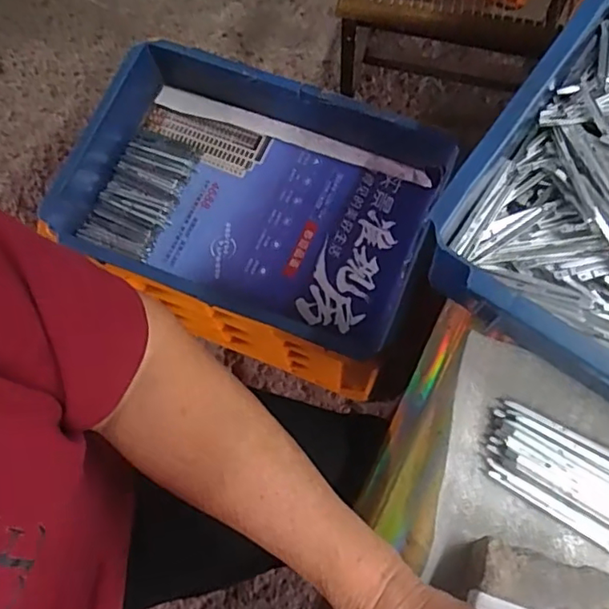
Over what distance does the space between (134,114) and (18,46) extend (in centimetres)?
54.8

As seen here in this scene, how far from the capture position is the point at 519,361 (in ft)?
1.298

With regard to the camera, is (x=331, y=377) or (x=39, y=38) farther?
(x=39, y=38)

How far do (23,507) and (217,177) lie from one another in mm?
544

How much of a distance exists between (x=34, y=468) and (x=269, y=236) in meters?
0.491

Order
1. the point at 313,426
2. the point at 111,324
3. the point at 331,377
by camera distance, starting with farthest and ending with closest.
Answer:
the point at 331,377 → the point at 313,426 → the point at 111,324

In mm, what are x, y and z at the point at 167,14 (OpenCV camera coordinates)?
(-251, -531, 1068)

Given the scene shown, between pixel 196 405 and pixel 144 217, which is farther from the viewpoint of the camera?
pixel 144 217

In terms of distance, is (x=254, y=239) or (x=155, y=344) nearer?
(x=155, y=344)

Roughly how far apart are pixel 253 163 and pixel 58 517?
1.767ft

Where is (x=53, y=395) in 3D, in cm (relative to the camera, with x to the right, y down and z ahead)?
(-11.5, 4.2, 26.7)

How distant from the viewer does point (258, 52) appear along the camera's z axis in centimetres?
107.8

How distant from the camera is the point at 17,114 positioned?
1030mm

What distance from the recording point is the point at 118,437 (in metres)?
0.318

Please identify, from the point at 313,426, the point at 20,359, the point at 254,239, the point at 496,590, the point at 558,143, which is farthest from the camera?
the point at 254,239

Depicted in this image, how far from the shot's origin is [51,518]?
0.884 feet

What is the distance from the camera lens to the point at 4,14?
108.3 centimetres

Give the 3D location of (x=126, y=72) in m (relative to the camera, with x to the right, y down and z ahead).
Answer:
(-0.218, -0.283, 0.713)

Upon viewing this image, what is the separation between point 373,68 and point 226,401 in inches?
34.10

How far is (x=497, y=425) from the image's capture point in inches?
14.85

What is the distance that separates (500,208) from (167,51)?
0.478 m

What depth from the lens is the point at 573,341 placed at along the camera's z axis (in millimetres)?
328

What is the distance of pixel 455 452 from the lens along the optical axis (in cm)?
37.1
